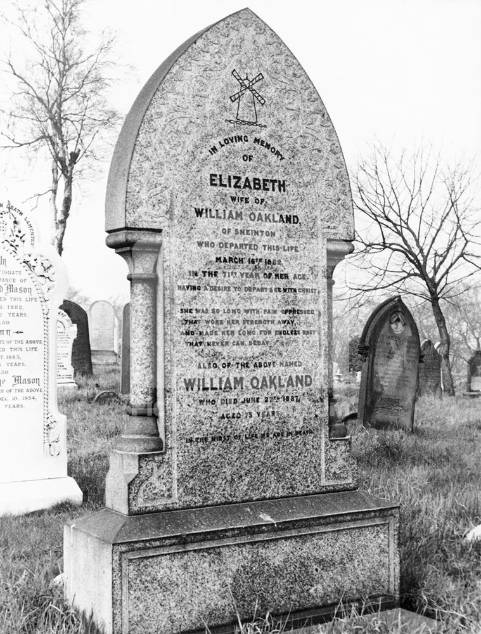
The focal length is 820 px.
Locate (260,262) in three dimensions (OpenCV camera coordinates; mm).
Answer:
(110, -293, 4449)

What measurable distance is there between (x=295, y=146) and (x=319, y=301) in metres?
0.88

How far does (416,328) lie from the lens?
453 inches

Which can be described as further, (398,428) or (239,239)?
(398,428)

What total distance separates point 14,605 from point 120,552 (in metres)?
0.73

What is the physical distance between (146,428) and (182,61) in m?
1.88

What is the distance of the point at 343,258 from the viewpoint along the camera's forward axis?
4.80 metres

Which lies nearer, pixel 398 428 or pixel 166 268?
pixel 166 268

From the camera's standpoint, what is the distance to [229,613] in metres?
4.07

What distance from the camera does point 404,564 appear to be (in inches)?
193

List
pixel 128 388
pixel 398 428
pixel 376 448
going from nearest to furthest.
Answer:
pixel 376 448 < pixel 398 428 < pixel 128 388

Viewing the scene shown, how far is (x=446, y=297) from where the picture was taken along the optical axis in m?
20.3

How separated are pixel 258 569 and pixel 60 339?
473 inches

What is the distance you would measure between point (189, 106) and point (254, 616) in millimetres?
2601

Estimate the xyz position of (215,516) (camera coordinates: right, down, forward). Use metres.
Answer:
(-0.12, 1.01, 4.15)

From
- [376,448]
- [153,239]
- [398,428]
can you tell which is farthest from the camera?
[398,428]

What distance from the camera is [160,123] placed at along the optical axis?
416 cm

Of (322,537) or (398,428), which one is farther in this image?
(398,428)

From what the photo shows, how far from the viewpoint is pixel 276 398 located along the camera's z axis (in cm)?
447

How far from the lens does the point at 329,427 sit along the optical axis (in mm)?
4629

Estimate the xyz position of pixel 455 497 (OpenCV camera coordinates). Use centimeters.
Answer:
(174, 146, 666)

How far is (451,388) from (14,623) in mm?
16928

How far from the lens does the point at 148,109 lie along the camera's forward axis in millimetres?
4129
